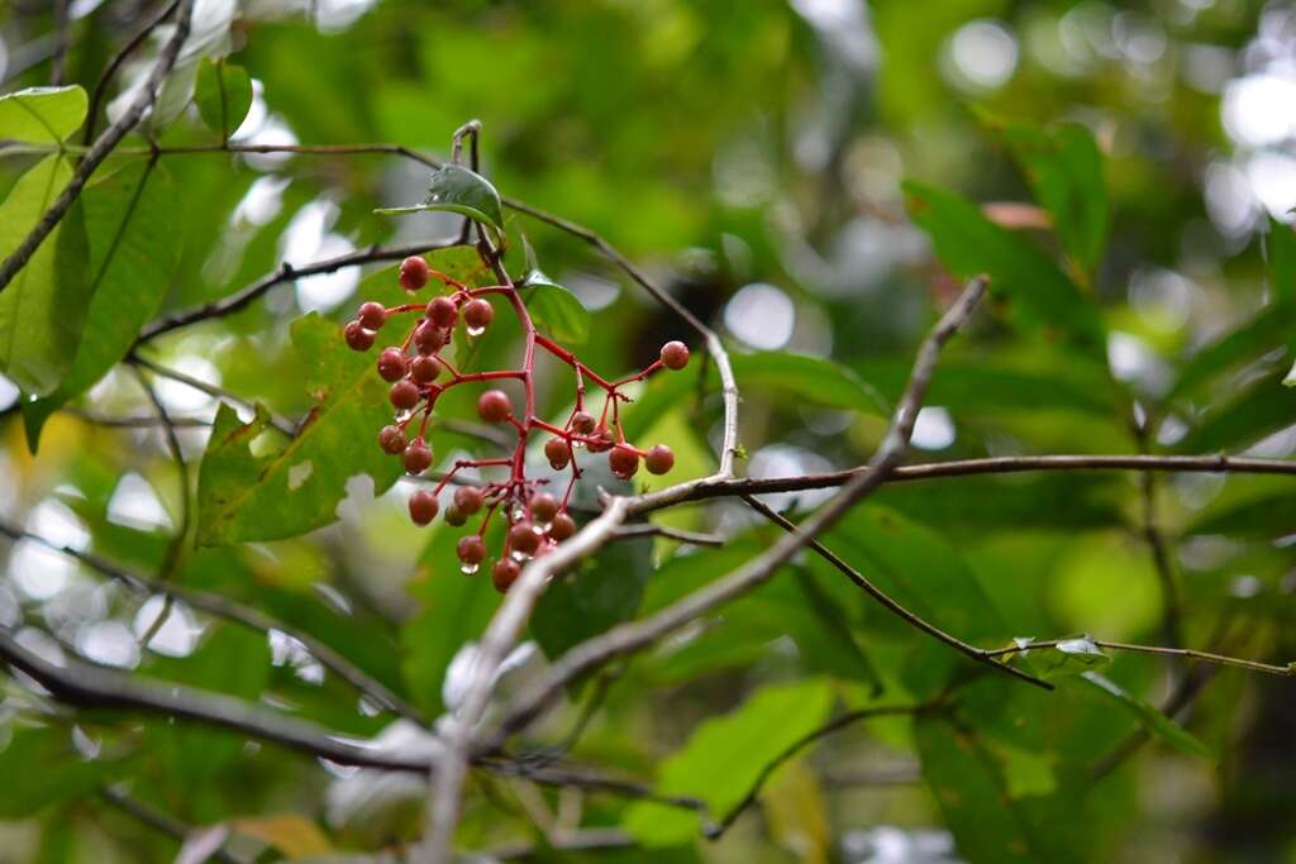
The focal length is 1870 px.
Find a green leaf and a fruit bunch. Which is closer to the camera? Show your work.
Green leaf: pixel (118, 276), depth ≈ 60.9 cm
Fruit bunch: pixel (495, 407), depth ≈ 52.9 cm
Compare the depths: 52.9 < 60.9
Closer: fruit bunch
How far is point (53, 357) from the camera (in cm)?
57.6
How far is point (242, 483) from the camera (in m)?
0.578
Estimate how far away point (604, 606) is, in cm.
62.2
